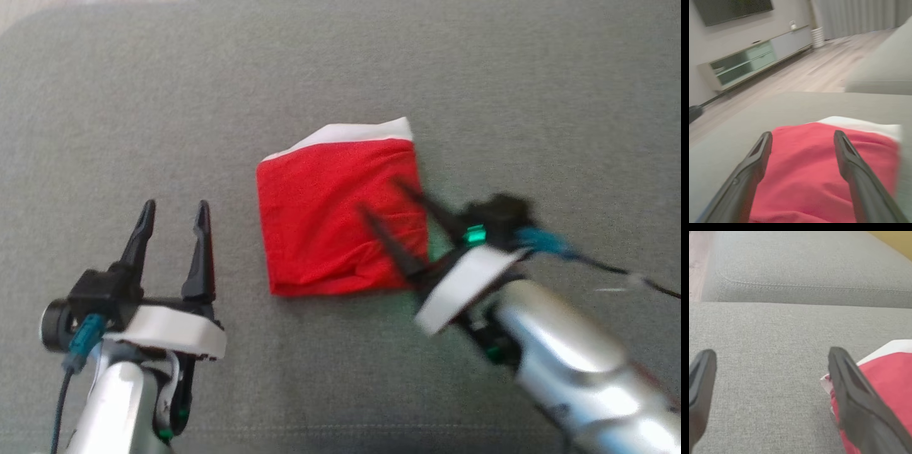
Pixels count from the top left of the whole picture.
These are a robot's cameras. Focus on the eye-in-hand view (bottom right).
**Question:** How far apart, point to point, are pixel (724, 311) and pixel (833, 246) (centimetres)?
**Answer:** Roughly 44.4 centimetres in a straight line.

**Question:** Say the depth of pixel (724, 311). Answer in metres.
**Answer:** Around 0.387 metres.

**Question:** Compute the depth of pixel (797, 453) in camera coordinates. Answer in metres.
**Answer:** Roughly 0.211 metres from the viewpoint.

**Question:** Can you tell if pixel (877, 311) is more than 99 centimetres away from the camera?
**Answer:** No

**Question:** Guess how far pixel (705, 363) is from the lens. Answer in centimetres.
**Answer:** It's 9.3 centimetres away.

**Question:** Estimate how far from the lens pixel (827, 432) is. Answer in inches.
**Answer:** Depth: 9.0 inches.

